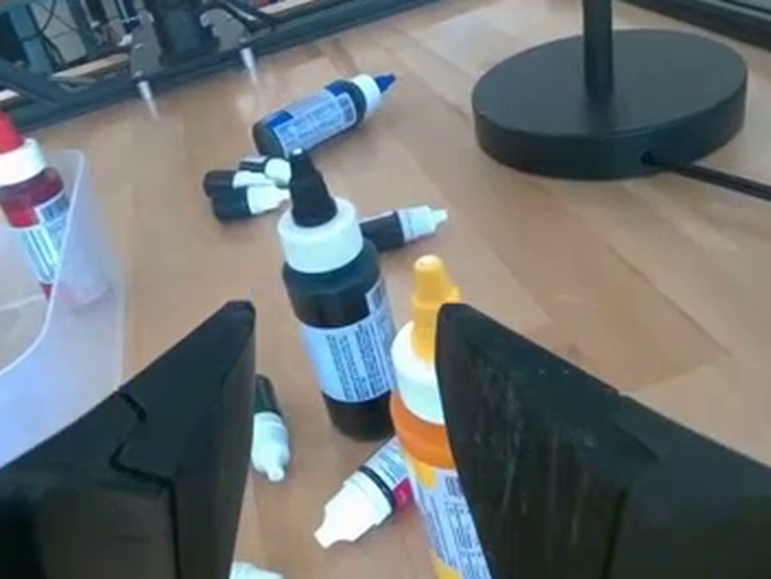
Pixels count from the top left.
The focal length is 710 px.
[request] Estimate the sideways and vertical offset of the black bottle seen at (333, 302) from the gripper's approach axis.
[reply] right 0.5 centimetres, then down 5.2 centimetres
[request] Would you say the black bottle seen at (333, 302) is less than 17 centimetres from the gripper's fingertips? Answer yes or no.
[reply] yes
